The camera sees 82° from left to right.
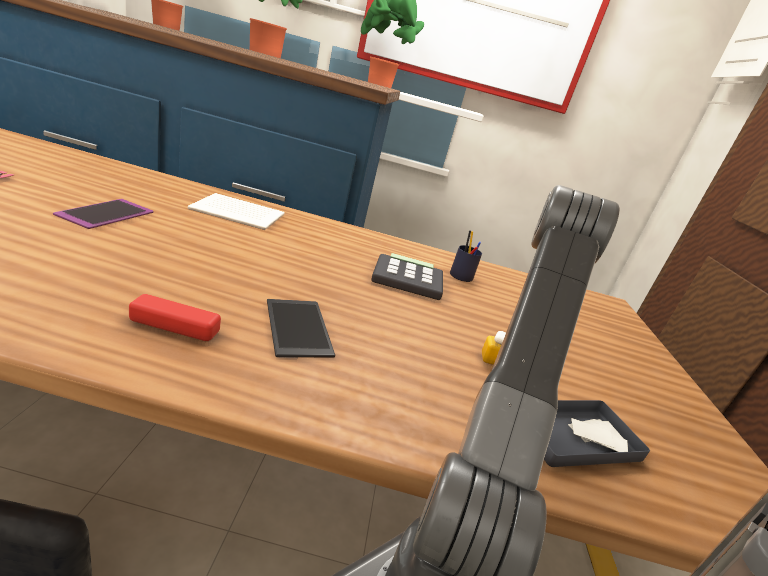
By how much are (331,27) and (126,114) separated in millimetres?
1579

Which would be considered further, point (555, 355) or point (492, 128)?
point (492, 128)

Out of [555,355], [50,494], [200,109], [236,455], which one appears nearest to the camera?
[555,355]

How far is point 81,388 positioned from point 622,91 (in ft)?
10.965

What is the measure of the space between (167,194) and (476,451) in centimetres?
162.9

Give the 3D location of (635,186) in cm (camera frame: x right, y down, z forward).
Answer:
(179.5, -72.4, 314.7)

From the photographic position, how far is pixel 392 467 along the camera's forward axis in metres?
0.796

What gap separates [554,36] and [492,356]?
8.127 ft

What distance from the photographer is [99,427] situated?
5.456 ft

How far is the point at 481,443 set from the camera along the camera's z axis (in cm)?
50.0

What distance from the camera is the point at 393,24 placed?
281.9cm

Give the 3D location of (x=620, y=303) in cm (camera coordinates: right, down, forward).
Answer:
(99.1, 6.5, 184.8)

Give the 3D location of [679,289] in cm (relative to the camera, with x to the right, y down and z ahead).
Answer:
(161.0, 0.8, 240.2)

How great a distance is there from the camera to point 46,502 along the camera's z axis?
4.526ft

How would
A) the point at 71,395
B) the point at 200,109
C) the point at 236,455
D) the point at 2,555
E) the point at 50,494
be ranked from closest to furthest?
the point at 71,395, the point at 2,555, the point at 50,494, the point at 236,455, the point at 200,109

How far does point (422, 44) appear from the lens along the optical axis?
9.337ft

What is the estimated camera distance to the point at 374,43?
2877 mm

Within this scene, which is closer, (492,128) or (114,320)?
(114,320)

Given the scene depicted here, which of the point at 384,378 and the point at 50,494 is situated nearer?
the point at 384,378

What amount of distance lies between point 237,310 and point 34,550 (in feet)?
2.032

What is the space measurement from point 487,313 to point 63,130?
6.994ft

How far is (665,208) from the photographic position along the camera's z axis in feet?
10.027

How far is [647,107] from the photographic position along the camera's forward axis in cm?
293.4
